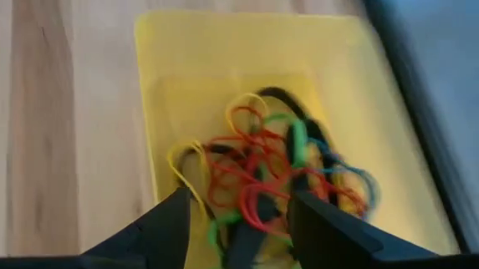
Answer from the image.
1. What tool-frame translation puts the tip on the yellow bin near 214,55? A rough figure will do.
Left: 0.01 m; up: 0.05 m; forward: 0.13 m
